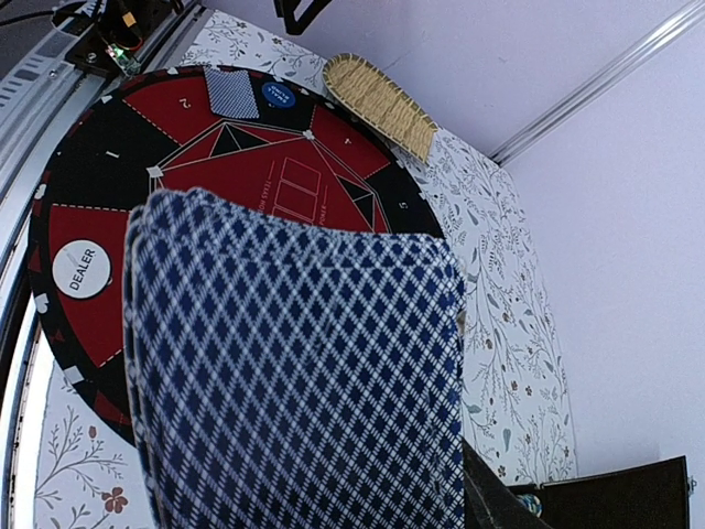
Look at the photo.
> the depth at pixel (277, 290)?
60 millimetres
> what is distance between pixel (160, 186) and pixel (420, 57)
543 millimetres
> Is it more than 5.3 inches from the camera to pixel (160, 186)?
Yep
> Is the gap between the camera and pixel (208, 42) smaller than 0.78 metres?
Yep
